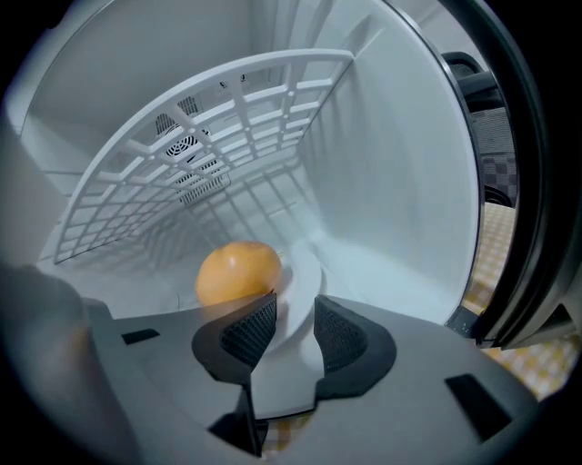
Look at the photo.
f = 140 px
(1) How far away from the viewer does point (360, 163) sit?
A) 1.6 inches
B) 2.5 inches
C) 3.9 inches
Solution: C
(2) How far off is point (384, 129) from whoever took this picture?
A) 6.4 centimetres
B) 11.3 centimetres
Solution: A
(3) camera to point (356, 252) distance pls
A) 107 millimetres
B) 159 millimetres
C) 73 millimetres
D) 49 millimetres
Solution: B
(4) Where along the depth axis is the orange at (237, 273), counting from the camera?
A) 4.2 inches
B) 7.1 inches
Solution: A
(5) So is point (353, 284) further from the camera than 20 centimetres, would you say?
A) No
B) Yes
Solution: A
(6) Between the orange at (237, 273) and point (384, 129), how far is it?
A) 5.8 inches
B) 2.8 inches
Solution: A
